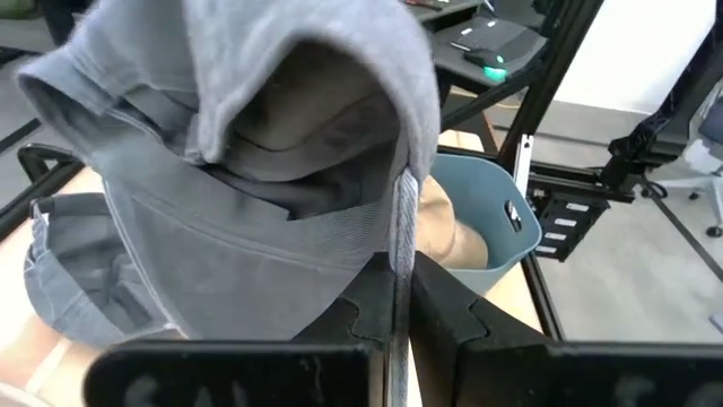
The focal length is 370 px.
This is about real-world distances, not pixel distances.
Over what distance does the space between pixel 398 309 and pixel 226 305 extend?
0.099 metres

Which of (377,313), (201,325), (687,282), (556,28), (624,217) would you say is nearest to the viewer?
(377,313)

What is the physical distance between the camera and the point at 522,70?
0.599 meters

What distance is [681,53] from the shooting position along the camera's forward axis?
279.8 centimetres

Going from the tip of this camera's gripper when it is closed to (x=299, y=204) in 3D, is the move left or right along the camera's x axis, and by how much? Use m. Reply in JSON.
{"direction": "left", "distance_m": 0.038}

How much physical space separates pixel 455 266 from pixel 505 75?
28.98 inches

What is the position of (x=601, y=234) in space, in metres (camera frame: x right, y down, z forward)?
(1.336, 0.155, 2.047)

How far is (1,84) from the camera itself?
2.342 metres

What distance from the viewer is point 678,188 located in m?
2.527

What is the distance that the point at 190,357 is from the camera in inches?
1.35

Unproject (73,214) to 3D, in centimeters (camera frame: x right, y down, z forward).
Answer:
(-34.4, 0.8, 42.8)

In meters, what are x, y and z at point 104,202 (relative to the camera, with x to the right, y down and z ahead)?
(-0.321, -0.005, 0.447)

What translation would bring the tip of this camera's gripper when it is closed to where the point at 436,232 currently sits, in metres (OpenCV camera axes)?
(0.084, 0.014, 0.373)

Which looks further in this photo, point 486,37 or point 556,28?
point 486,37

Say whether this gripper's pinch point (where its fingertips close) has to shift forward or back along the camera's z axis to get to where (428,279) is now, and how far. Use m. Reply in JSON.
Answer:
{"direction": "back", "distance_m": 0.025}

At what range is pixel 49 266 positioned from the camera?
0.347 m

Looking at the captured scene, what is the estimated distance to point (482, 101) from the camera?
637 mm

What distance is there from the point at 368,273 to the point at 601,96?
370.7 centimetres

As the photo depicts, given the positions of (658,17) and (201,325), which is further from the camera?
(658,17)

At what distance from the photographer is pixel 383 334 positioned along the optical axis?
6.1 cm

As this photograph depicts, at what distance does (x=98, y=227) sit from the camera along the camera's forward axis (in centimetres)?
45.2

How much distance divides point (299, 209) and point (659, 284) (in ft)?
7.390

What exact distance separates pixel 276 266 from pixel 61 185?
59.1 cm

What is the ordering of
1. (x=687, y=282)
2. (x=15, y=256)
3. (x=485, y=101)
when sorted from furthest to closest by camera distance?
(x=687, y=282) > (x=485, y=101) > (x=15, y=256)

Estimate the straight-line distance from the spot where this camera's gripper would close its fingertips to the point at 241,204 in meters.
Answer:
0.080

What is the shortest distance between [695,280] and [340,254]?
244.8cm

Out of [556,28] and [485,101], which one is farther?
[485,101]
